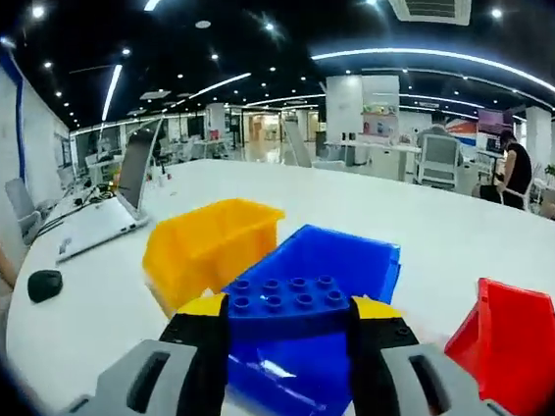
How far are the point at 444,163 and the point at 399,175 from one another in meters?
0.921

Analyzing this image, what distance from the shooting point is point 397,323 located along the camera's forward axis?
68 mm

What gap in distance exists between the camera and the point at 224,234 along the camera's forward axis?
0.320 m

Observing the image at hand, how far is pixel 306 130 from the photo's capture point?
181.09 inches

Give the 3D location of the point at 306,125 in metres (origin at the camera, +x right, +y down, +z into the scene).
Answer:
(0.674, -1.965, 4.589)

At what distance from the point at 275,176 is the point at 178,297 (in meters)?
0.697

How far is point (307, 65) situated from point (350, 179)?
4.016 m

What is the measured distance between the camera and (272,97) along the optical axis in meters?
4.452

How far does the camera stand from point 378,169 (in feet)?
8.617

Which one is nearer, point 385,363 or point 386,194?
point 385,363

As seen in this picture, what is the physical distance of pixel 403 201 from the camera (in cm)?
51.4

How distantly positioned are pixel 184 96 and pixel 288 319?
19.150ft

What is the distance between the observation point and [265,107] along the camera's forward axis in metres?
4.548

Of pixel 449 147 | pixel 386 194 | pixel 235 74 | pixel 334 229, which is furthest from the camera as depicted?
pixel 235 74

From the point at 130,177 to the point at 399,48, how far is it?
3.989 m

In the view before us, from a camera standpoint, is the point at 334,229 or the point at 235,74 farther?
the point at 235,74

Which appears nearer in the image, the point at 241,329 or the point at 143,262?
the point at 241,329

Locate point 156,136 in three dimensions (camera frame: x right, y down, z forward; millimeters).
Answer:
(-272, -155, 384)

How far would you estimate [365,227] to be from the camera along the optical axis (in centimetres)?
38.9

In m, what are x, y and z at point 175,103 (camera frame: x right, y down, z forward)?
(-2.808, -2.777, 4.563)

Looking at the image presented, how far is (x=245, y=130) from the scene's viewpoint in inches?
182.02

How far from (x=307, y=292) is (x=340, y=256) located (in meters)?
0.105

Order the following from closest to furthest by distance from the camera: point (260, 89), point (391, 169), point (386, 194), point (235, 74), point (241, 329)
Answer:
1. point (241, 329)
2. point (386, 194)
3. point (391, 169)
4. point (235, 74)
5. point (260, 89)
